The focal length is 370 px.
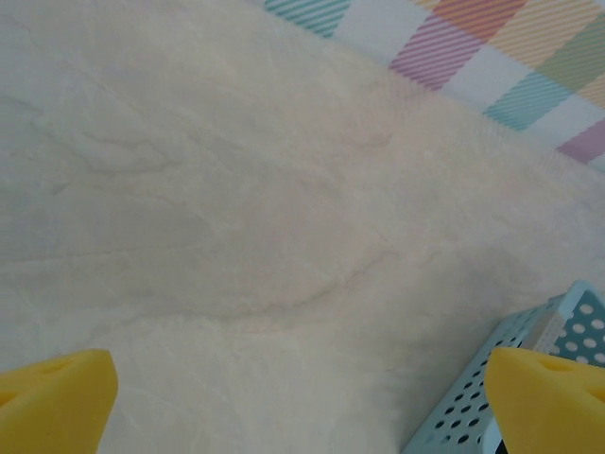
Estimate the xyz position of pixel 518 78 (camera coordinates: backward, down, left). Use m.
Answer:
(-0.495, -0.202, -0.298)

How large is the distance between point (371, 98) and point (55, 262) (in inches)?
13.97

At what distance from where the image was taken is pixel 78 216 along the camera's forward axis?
234 millimetres

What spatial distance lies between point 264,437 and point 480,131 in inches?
18.69

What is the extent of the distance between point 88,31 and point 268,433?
1.085 feet

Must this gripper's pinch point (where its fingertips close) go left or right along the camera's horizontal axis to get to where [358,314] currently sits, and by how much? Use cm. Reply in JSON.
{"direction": "right", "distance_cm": 4.8}

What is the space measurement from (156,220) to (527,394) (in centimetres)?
23.3

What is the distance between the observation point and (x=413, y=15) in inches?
16.65

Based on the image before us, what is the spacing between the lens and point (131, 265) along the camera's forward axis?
23.6 centimetres

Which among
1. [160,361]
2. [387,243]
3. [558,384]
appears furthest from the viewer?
[387,243]

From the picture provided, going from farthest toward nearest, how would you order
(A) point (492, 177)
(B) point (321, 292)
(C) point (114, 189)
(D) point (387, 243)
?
1. (A) point (492, 177)
2. (D) point (387, 243)
3. (B) point (321, 292)
4. (C) point (114, 189)

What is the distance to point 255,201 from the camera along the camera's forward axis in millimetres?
298

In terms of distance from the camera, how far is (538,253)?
17.52 inches

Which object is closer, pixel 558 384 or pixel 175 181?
pixel 558 384

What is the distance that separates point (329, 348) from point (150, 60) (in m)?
0.28

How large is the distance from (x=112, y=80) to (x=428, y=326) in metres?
0.33

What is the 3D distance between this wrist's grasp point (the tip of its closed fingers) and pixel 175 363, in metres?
0.16

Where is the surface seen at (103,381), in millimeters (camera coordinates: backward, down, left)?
(-89, 37, 47)

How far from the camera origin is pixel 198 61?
33.6 centimetres

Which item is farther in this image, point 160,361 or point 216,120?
point 216,120

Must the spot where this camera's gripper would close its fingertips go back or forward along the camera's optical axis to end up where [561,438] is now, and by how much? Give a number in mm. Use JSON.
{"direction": "back", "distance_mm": 24}

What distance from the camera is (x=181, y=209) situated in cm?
26.7

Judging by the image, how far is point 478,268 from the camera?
384 mm

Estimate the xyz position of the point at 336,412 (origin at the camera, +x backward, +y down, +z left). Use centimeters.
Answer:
(-25.2, 12.6, -2.7)

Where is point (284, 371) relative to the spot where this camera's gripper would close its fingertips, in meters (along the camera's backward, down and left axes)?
(-0.157, 0.061, 0.010)

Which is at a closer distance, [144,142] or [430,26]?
[144,142]

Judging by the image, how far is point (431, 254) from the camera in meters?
0.36
